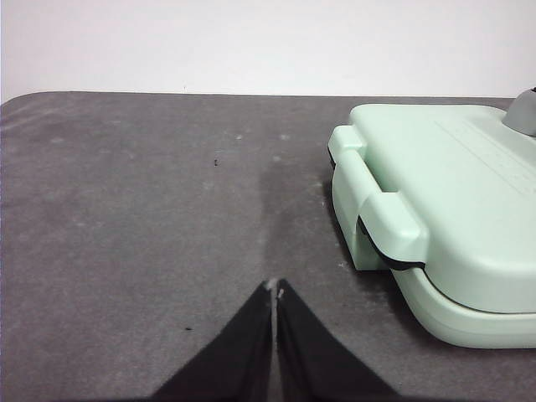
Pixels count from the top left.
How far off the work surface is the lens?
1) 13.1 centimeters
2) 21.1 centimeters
2
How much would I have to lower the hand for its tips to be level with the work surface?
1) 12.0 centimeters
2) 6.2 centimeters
1
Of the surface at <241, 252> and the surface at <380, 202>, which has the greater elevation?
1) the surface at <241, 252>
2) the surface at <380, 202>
2
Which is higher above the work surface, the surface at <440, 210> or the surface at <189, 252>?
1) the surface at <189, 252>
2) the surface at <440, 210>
2
